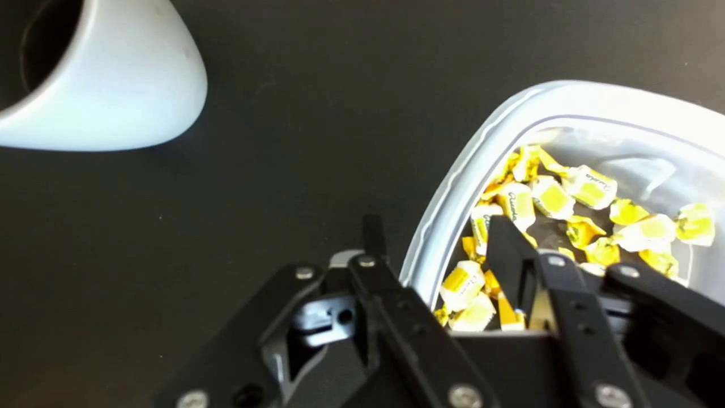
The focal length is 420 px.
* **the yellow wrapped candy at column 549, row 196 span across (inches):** 0.6
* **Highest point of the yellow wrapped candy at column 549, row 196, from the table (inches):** 0.6
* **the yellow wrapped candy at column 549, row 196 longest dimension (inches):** 1.0
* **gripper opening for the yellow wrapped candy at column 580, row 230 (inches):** 0.6
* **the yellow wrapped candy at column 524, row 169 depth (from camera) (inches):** 8.0
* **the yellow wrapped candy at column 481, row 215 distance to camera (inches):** 8.1
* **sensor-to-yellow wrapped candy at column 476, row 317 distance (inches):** 8.2
